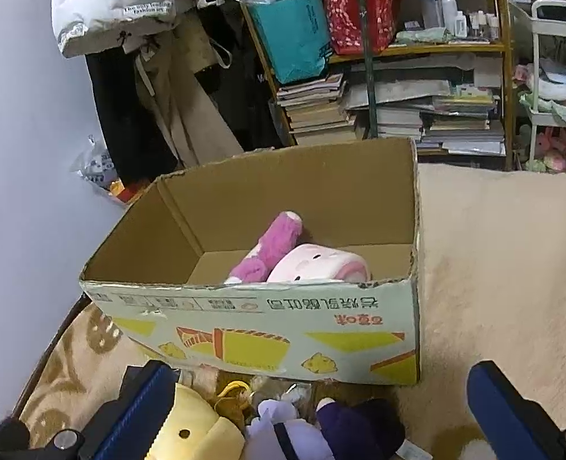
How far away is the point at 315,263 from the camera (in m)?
0.25

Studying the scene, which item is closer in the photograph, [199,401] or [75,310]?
[199,401]

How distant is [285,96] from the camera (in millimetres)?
990

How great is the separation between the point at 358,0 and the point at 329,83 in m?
0.27

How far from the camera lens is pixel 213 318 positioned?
0.21m

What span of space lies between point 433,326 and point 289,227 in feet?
0.46

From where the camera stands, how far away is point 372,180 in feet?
0.91

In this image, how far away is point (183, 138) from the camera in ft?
3.50

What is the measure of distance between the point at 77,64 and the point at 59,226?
22.01 inches

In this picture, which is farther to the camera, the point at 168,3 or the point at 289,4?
the point at 289,4

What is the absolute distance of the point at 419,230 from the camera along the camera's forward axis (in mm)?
173

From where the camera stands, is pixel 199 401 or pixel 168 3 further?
pixel 168 3

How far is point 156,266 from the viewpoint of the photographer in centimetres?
33.2

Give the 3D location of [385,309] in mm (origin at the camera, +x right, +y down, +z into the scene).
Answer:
(49, 38, 162)

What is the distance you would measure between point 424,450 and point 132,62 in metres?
1.06

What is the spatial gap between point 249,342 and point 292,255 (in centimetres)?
7.8

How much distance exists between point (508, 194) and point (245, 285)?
0.31m

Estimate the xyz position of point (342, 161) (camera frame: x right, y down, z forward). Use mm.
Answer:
(46, -55, 275)

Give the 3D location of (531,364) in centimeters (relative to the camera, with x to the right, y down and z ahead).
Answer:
(17.5, 9.3, 19.0)

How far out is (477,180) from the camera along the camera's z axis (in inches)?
13.98

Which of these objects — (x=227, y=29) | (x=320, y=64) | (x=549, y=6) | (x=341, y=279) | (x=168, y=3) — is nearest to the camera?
(x=341, y=279)

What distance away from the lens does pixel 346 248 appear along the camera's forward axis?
32.9 cm

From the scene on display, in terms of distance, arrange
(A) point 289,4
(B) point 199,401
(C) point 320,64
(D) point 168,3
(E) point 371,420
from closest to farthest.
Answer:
(E) point 371,420 → (B) point 199,401 → (D) point 168,3 → (A) point 289,4 → (C) point 320,64
